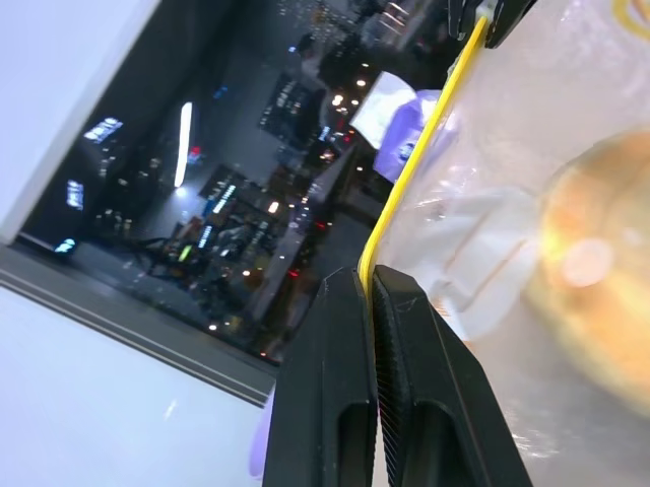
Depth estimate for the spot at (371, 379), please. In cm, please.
Maybe 6.4 centimeters.
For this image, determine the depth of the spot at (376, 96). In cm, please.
Maybe 66.0 centimeters.
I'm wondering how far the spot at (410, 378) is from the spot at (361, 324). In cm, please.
1.4 centimeters or so.
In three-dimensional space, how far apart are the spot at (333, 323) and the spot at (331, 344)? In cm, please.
Best guess: 0.5 centimeters.
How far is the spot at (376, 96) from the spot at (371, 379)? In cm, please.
It's about 66.1 centimeters.
